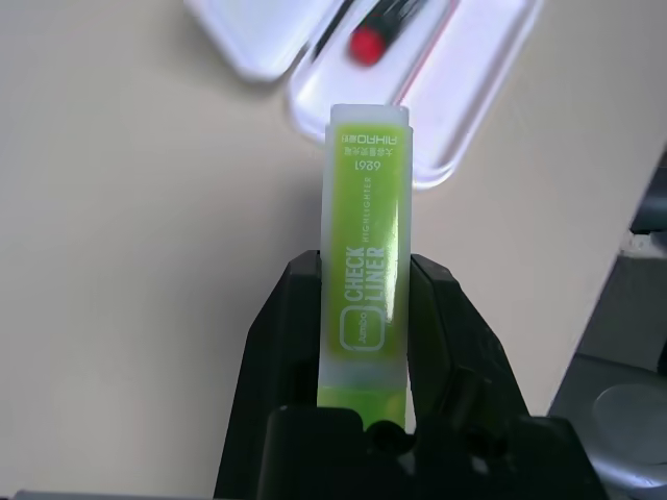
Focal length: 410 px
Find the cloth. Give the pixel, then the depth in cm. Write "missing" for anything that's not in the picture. missing
I want the one farther from the camera, the lime-green highlighter located at (367,240) or the surface at (242,219). Write "missing" for anything that's not in the picture. surface at (242,219)
Checking: how far is the surface at (100,131) from my camera right now? Use cm. Roughly is fine. Just the number. 19
Say the depth of the surface at (554,214). Use cm. Roughly is fine. Just the number. 19
